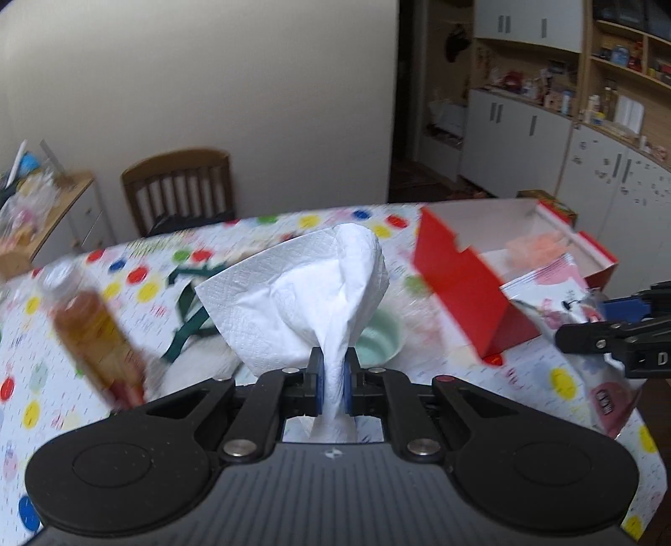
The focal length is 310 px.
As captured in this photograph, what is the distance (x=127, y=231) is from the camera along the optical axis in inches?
44.21

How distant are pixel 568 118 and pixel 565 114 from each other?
83 millimetres

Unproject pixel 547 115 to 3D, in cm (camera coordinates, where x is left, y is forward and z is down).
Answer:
(-140.8, 148.0, -107.5)

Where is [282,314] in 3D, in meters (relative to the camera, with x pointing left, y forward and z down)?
(0.025, 0.158, 0.018)

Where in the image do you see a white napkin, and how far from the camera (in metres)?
[310, 290], 0.154 metres

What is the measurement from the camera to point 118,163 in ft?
3.118

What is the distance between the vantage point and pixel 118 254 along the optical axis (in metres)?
0.532

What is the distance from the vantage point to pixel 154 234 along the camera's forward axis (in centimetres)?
105.7

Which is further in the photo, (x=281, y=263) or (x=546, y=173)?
(x=546, y=173)

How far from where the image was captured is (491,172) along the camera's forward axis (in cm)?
214.9

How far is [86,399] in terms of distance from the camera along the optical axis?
0.939 feet

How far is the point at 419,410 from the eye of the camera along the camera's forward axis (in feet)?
0.251

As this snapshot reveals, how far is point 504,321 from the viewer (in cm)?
30.9

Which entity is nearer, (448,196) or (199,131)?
(199,131)

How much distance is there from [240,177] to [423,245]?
966mm

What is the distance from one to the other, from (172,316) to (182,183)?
0.893 m

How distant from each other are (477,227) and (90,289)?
54.7 centimetres

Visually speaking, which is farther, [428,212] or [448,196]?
[448,196]
